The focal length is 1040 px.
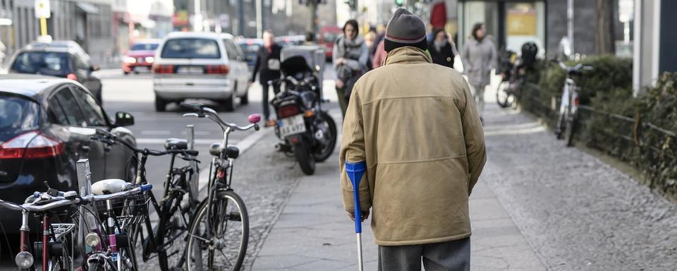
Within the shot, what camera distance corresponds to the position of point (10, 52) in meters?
52.2

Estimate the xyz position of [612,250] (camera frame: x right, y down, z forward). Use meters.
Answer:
(1.84, 0.77, 7.01)

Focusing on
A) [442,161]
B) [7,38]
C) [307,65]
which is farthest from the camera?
[7,38]

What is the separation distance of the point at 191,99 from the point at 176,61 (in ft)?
10.9

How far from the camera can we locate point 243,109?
873 inches

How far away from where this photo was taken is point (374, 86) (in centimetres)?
422

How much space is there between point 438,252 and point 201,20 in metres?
57.4

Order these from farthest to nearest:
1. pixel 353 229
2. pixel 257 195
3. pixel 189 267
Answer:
pixel 257 195
pixel 353 229
pixel 189 267

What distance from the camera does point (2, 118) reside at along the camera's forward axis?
279 inches

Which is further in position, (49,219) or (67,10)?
(67,10)

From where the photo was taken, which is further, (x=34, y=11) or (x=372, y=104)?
(x=34, y=11)

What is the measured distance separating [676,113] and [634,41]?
5.31m

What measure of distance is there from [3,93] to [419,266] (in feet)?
13.1

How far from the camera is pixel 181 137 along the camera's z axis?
15852mm

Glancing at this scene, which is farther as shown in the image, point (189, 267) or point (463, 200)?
point (189, 267)

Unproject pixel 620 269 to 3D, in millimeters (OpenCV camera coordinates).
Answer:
(1747, 828, 6465)

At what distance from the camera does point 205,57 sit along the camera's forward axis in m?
21.0

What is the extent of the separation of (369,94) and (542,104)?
41.3ft

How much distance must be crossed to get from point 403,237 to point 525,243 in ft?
10.7

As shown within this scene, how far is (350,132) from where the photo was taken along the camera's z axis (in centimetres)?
427

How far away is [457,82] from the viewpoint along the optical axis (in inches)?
167

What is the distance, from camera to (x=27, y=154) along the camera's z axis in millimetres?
6941

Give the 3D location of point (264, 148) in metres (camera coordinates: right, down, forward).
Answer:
(-0.99, 0.18, 14.07)
